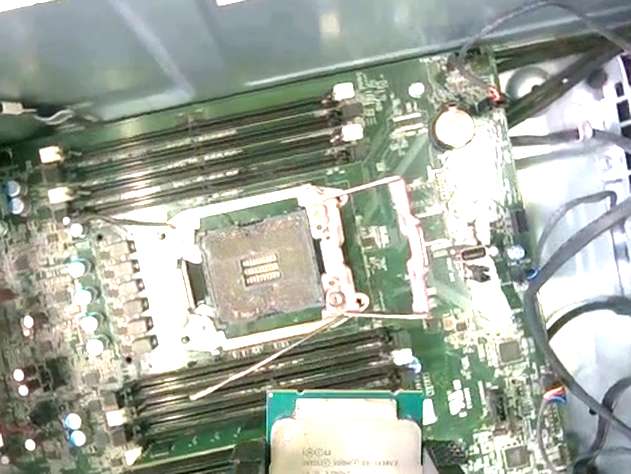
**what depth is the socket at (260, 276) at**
About 11.0 in.

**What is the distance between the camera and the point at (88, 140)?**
The point at (88, 140) sits about 10.9 in away.

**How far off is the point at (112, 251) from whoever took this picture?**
It's 10.8 in away.

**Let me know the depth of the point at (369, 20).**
It's 8.8 in away.

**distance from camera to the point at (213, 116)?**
11.1 in, roughly.

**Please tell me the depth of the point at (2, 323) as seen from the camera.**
10.9 in.

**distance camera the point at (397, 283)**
Maybe 11.2 in.

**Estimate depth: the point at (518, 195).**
Close to 11.2 in.

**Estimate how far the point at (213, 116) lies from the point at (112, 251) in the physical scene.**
That's roughly 3.4 in.

